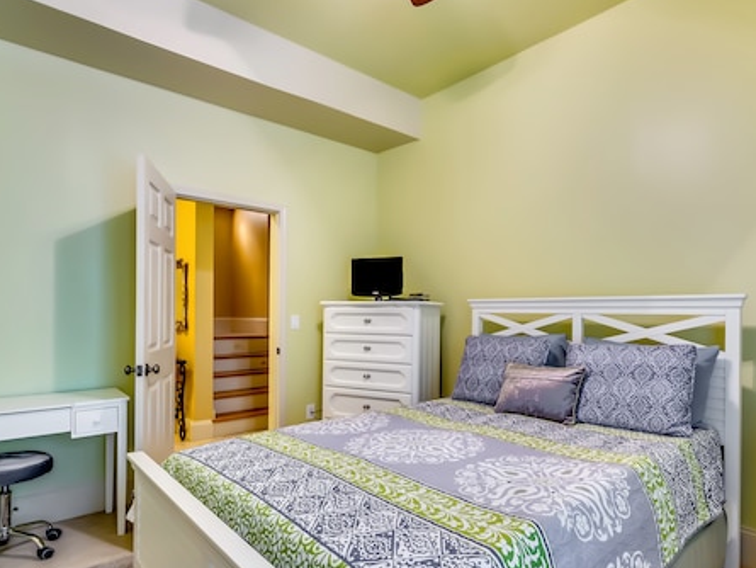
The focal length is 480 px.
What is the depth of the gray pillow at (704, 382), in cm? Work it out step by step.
Edge pixels: (711, 346), (693, 426)
Real span: about 39.5 cm
Span in pixels = sqrt((711 - 693)^2 + (426 - 346)^2) = 82 px
Depth = focal length * real span / span in pixels = 480 * 39.5 / 82 = 231.2 cm
